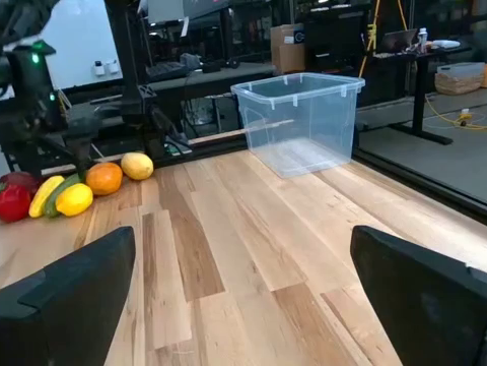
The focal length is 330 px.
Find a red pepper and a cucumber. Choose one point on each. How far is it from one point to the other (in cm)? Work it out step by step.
Red pepper: pixel (10, 199), depth ~ 58.0 cm
Cucumber: pixel (73, 179), depth ~ 63.5 cm
Offset across the image ~ 9.6 cm
Depth offset = 63.5 - 58.0 = 5.5 cm
Straight-line distance = sqrt(offset across the image**2 + depth offset**2) = sqrt(9.6**2 + 5.5**2) = 11.1 cm
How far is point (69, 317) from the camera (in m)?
0.068
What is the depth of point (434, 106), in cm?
369.6
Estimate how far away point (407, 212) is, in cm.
43.8
